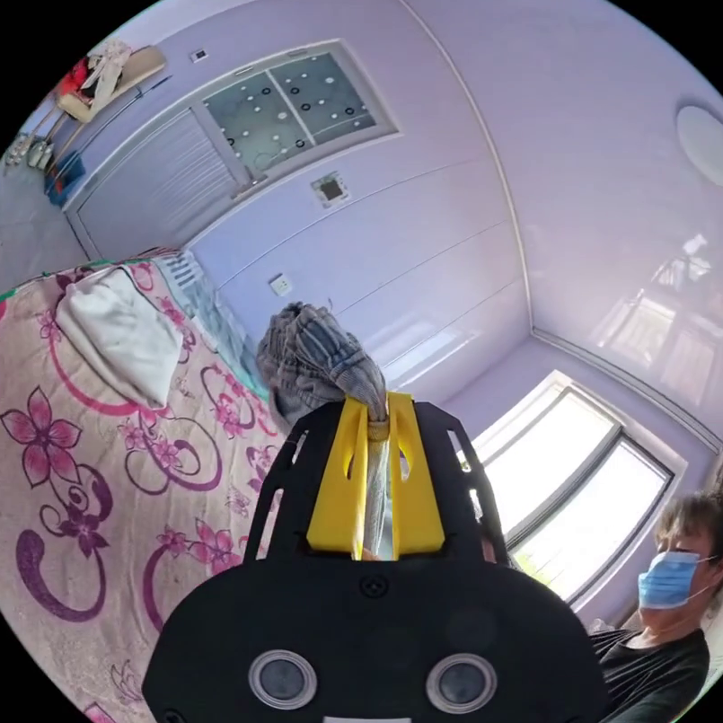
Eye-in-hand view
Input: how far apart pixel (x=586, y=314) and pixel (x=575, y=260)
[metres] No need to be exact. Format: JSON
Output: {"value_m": 0.5}
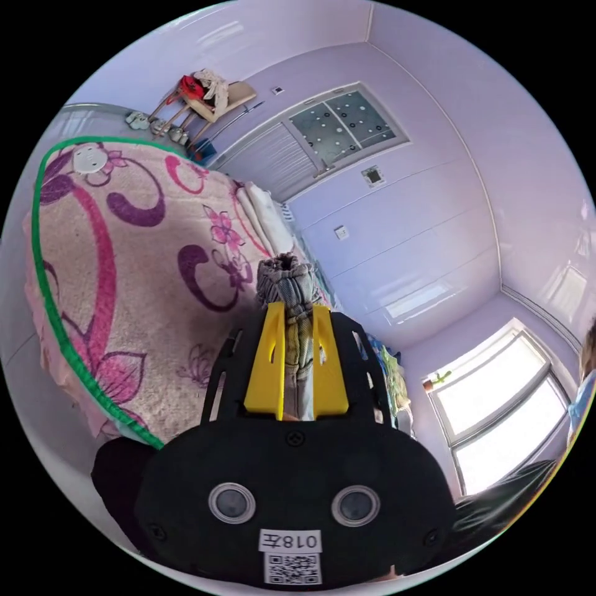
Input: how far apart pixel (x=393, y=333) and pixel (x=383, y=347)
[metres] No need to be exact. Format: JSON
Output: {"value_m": 0.3}
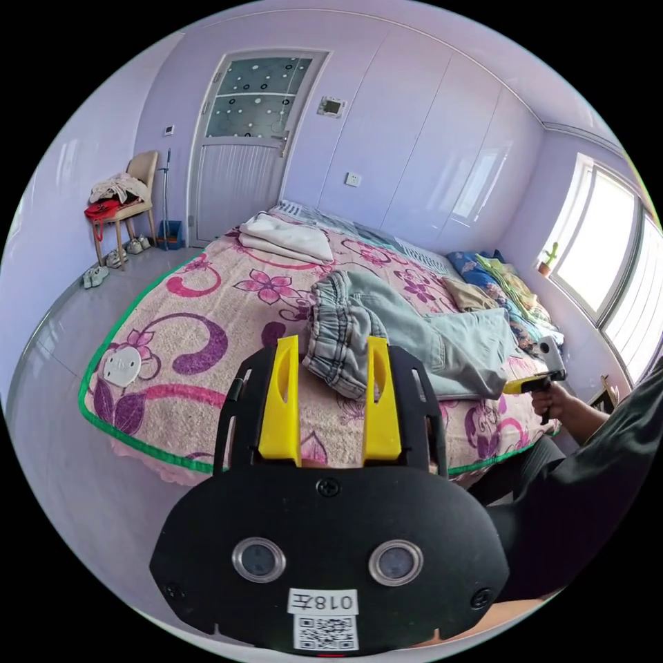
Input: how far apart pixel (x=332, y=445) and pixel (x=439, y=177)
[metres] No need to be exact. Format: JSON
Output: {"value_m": 2.0}
